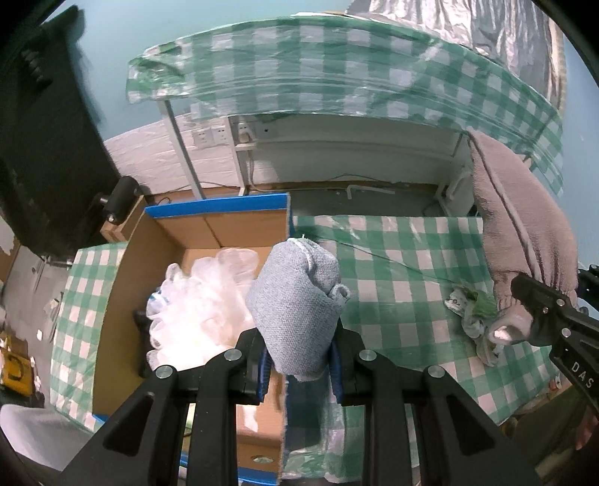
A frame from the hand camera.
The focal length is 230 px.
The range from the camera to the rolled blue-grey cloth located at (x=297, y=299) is 8 cm.
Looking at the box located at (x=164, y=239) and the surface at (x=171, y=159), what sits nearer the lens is the box located at (x=164, y=239).
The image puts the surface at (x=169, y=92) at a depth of 28 cm.
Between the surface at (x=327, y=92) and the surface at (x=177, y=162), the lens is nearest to the surface at (x=327, y=92).
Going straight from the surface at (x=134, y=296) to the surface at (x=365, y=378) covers 31 cm.
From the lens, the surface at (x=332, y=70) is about 26 cm away.
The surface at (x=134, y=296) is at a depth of 25 cm.
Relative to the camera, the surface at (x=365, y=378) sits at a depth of 7 cm.
